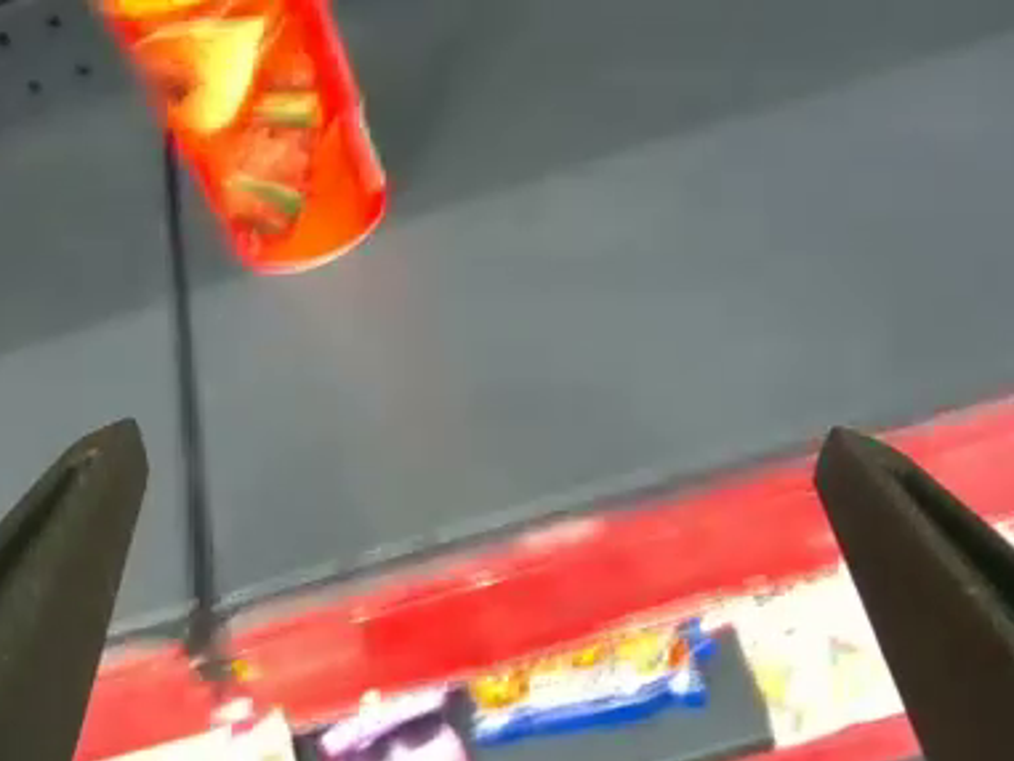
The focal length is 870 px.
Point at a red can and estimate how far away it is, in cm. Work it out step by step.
Location: (251, 121)
Opposite edges: (179, 149), (346, 56)
Span in pixels = √((346 − 179)² + (149 − 56)²) = 191 px
Physical span ≈ 6.5 cm
Depth = focal length × physical span / span in pixels = 870 × 6.5 / 191 = 29.6 cm
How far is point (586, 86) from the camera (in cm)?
36.2
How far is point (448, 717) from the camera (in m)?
0.641
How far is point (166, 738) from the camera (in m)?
0.286
